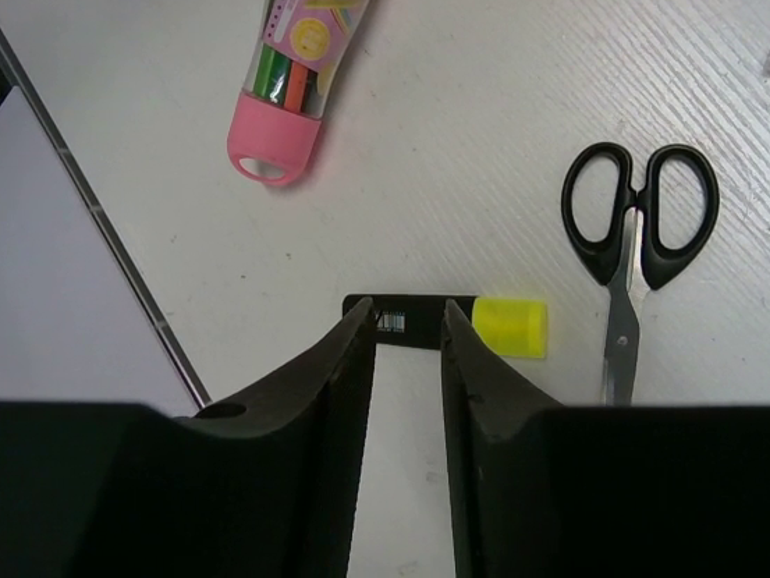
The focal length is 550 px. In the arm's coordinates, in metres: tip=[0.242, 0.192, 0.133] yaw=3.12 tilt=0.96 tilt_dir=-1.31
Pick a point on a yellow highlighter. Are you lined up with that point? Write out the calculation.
Yellow highlighter: at (511, 326)
Going straight down, the gripper lands at: (511, 291)
Error right in the image ≈ 0.003 m
Error up in the image ≈ -0.015 m
Image right, in the arm's axes = (cos(yaw), sin(yaw)) = (cos(3.12), sin(3.12)) = (-1.000, 0.022)
Image up, in the arm's axes = (-sin(yaw), cos(yaw)) = (-0.022, -1.000)
Move = error right × image right + error up × image up = 0.003 × (-1.000, 0.022) + (-0.015) × (-0.022, -1.000) = (-0.003, 0.015) m
Target = tip + move = (0.242, 0.192) + (-0.003, 0.015) = (0.239, 0.207) m
Length of the move = √((-0.003)² + 0.015²) = 0.015 m
Lined up (within 0.02 m)? 0.015 < 0.02, so yes
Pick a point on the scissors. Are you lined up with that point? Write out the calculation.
Scissors: at (630, 256)
Going straight down, the gripper lands at: (511, 291)
Error right in the image ≈ 0.054 m
Error up in the image ≈ 0.017 m
Image right, in the arm's axes = (cos(yaw), sin(yaw)) = (cos(3.12), sin(3.12)) = (-1.000, 0.022)
Image up, in the arm's axes = (-sin(yaw), cos(yaw)) = (-0.022, -1.000)
Move = error right × image right + error up × image up = 0.054 × (-1.000, 0.022) + 0.017 × (-0.022, -1.000) = (-0.054, -0.016) m
Target = tip + move = (0.242, 0.192) + (-0.054, -0.016) = (0.188, 0.176) m
Length of the move = √((-0.054)² + (-0.016)²) = 0.056 m
Lined up (within 0.02 m)? 0.056 ≥ 0.02, so no
